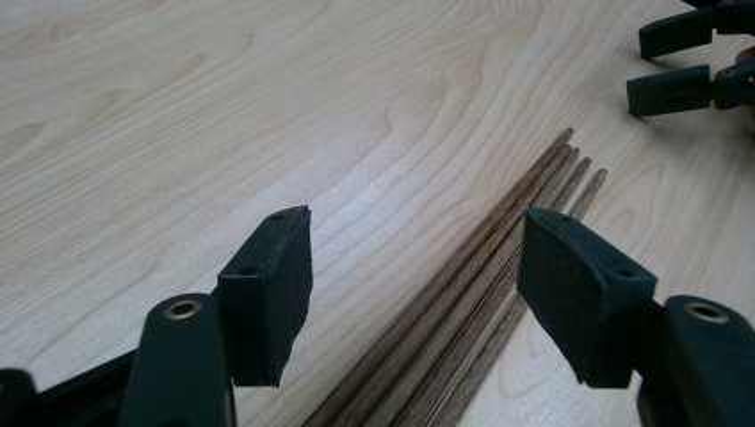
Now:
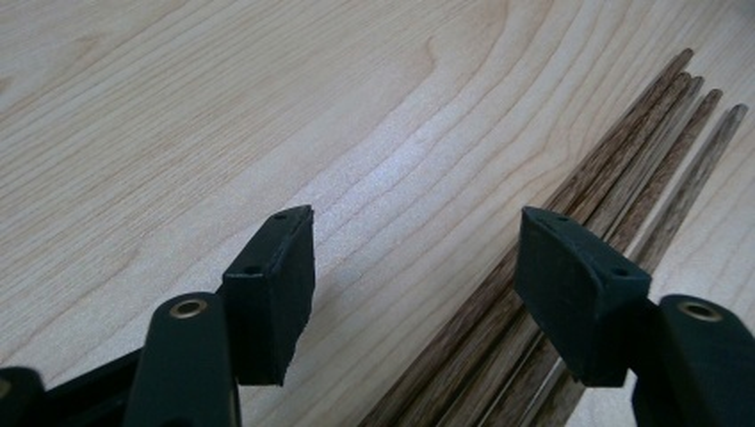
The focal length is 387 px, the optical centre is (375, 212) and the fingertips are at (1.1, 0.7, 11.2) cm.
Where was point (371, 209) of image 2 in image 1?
[342, 235]
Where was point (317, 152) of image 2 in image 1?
[301, 191]
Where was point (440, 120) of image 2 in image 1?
[394, 170]
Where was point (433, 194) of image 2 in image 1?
[388, 225]
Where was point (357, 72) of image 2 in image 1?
[331, 131]
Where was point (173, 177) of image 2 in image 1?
[185, 206]
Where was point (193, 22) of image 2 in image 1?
[199, 85]
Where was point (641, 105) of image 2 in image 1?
[538, 166]
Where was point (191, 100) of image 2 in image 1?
[199, 147]
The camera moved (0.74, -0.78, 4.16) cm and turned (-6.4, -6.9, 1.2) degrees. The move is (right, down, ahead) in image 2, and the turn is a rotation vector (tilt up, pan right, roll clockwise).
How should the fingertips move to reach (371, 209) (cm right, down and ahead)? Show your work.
Same point in image 1: (342, 235)
Lens distortion: small
Corrected for the turn = (342, 235) rotated by (6.4, 6.9, -1.2) degrees = (389, 192)
Disparity in x = 389 − 371 = 18 px
Pixels from centre = 389 − 375 = 14 px
Depth = (focal length × move right − pixels from centre × move ahead) / disparity = (387 × 0.74 − 14 × 4.16) / 18 = (286.38 − 58.24) / 18 = 228.14 / 18 = 12.7 cm
Right of the camera = (x − centre x) × depth / focal length = (371 − 375) × 12.7 / 387 = -0.1 cm
Down from the camera = (y − centre y) × depth / focal length = (209 − 212) × 12.7 / 387 = -0.1 cm
Offset = (right, down, depth) − fingertips = (-0.1, -0.1, 12.7) − (1.1, 0.7, 11.2) = (-1.2, -0.8, 1.5) cm
If I closed now, would that point be between the fingertips? no
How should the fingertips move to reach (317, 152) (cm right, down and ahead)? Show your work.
Same point in image 1: (301, 191)
Lens distortion: small
Corrected for the turn = (301, 191) rotated by (6.4, 6.9, -1.2) degrees = (347, 149)
Disparity in x = 347 − 317 = 30 px
Pixels from centre = 347 − 375 = -28 px
Depth = (focal length × move right − pixels from centre × move ahead) / disparity = (387 × 0.74 − (-28) × 4.16) / 30 = (286.38 − (-116.48)) / 30 = 402.86 / 30 = 13.4 cm
Right of the camera = (x − centre x) × depth / focal length = (317 − 375) × 13.4 / 387 = -2.0 cm
Down from the camera = (y − centre y) × depth / focal length = (152 − 212) × 13.4 / 387 = -2.1 cm
Offset = (right, down, depth) − fingertips = (-2.0, -2.1, 13.4) − (1.1, 0.7, 11.2) = (-3.1, -2.8, 2.2) cm
If I closed now, would that point be between the fingertips? no
